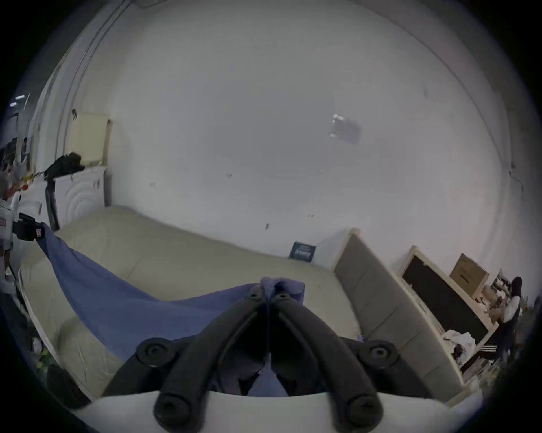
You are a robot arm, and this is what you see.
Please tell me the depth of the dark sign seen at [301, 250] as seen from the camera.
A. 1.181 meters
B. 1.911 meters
A. 1.181 meters
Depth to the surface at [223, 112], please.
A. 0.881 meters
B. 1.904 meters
A. 0.881 meters
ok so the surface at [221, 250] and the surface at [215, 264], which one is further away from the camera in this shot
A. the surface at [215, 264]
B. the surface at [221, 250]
B. the surface at [221, 250]
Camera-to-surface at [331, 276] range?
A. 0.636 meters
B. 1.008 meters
B. 1.008 meters
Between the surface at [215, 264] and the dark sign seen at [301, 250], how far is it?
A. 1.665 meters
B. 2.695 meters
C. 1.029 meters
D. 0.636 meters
D. 0.636 meters
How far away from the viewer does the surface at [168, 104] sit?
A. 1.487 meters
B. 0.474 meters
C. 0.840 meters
C. 0.840 meters
